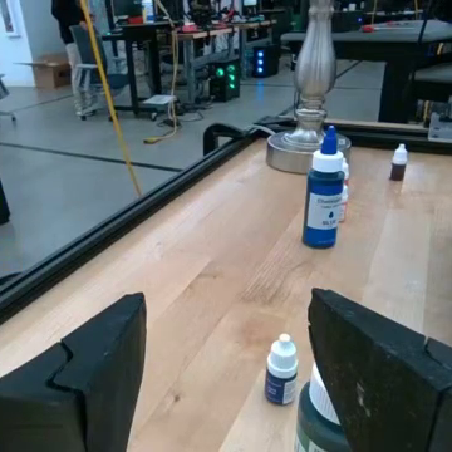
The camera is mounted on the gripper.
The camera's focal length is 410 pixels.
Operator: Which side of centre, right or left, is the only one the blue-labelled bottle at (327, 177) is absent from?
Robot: left
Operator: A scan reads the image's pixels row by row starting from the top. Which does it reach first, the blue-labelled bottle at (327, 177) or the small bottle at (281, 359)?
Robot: the blue-labelled bottle
